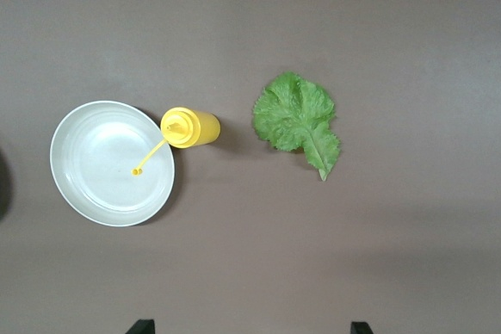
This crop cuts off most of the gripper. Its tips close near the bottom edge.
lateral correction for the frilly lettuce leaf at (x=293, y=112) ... right
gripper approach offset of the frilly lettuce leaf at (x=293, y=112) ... 36.8 cm
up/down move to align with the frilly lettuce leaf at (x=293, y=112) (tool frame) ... 16.5 cm up
